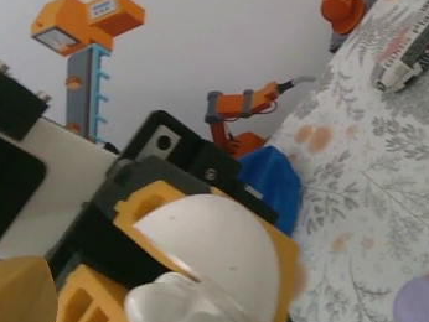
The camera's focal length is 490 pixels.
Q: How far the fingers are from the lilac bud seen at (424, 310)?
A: around 32.8 cm
